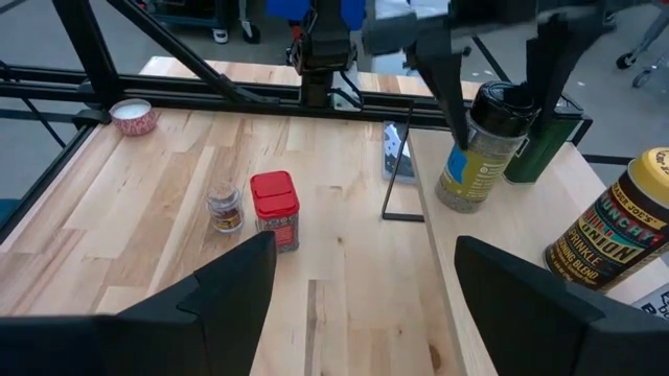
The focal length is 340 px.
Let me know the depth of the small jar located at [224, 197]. 40.0 cm.
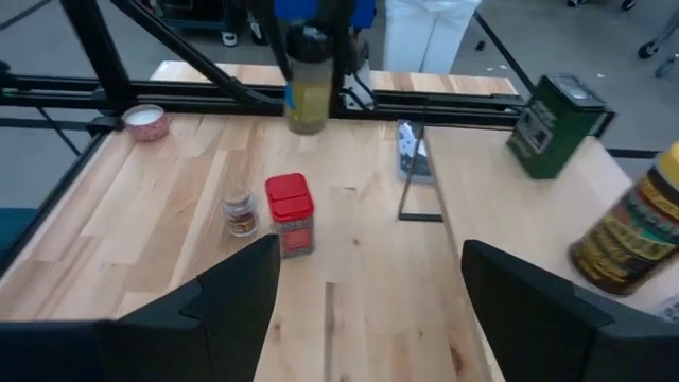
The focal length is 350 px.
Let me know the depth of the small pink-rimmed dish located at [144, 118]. 54.4 cm.
